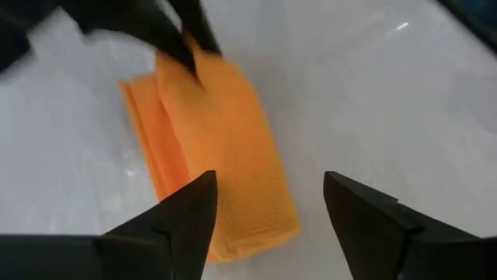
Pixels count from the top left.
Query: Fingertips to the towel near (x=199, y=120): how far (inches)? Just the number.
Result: 2.7
